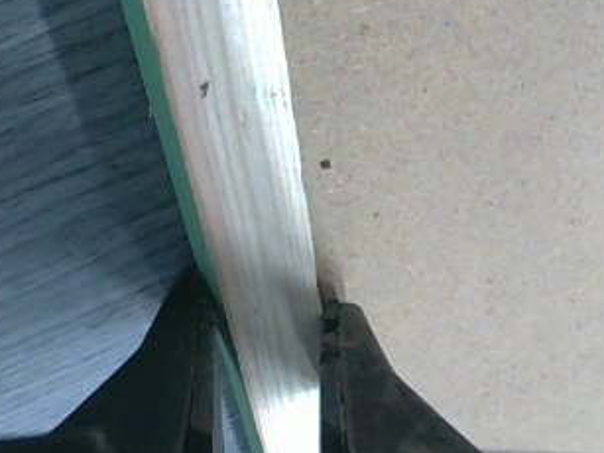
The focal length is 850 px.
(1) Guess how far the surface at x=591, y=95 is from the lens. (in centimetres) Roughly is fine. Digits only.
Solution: 15
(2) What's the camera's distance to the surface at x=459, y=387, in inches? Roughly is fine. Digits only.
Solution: 8
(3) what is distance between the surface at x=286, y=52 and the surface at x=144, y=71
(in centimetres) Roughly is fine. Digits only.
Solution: 2
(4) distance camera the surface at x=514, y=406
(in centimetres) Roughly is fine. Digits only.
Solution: 22
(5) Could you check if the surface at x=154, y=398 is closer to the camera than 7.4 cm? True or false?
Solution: false
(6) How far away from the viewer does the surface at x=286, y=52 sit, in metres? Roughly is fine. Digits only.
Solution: 0.12
